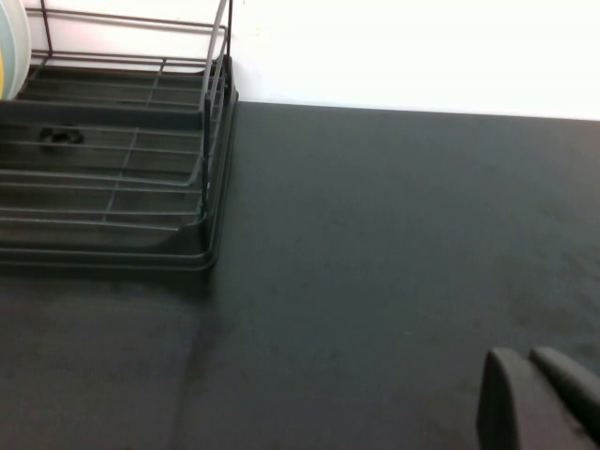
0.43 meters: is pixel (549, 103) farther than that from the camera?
Yes.

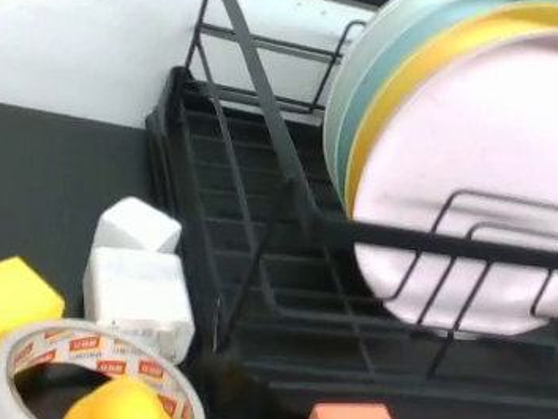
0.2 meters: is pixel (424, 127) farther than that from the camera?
Yes.

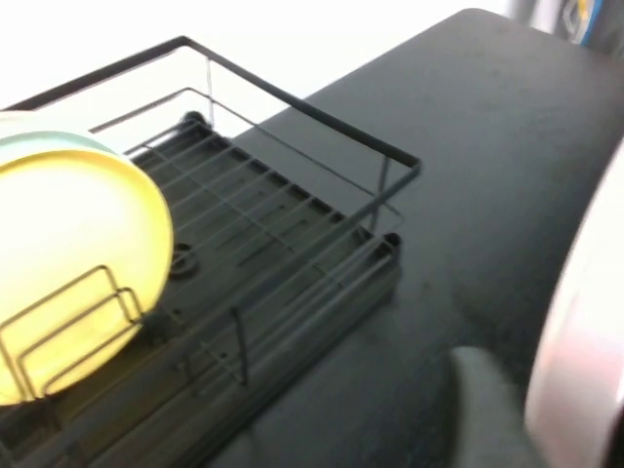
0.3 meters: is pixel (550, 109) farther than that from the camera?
Yes.

